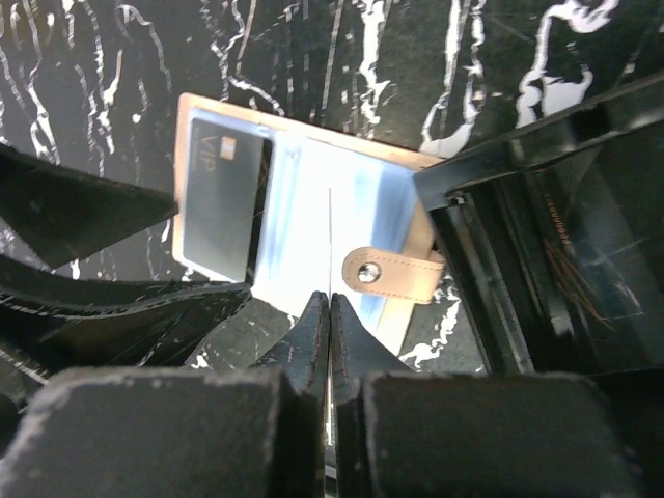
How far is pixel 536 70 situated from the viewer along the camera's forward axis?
15.3 cm

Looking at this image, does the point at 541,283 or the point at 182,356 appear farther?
the point at 182,356

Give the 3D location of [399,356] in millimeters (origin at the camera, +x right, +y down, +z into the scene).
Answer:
(34, 55, 216)

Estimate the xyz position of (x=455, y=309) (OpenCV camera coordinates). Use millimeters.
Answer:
(57, 27, 195)

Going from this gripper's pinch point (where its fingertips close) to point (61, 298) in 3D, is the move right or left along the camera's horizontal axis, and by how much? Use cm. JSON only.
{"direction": "left", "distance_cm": 8.3}

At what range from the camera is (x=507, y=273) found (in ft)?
0.54

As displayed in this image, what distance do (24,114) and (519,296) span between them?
357mm

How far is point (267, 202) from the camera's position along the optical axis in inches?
8.48

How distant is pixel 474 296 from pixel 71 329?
0.481 feet

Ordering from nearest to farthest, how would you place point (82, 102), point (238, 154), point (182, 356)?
point (182, 356), point (238, 154), point (82, 102)

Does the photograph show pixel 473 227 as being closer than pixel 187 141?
Yes

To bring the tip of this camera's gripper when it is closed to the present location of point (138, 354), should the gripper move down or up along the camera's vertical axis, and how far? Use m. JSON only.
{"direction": "down", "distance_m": 0.022}

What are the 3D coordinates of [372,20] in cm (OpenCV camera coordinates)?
(1.6, -10.1, 17.5)

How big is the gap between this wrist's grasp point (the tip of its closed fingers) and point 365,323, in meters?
0.07

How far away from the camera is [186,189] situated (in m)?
0.24

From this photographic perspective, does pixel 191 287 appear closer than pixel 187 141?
Yes

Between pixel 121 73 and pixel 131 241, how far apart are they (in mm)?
110

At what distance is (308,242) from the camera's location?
0.21m

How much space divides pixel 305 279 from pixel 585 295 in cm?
13.1

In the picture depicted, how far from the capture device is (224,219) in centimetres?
23.0

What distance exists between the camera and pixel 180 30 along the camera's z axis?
0.720 feet

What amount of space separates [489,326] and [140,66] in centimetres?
23.8

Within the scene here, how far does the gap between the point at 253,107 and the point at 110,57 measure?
110mm

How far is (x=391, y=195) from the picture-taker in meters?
0.19

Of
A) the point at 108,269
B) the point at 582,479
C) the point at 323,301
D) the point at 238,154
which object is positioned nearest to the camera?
the point at 582,479

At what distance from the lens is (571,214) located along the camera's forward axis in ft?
0.50

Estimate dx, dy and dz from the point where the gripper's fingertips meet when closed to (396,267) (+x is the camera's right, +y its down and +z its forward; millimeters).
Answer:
(30, -13, 37)
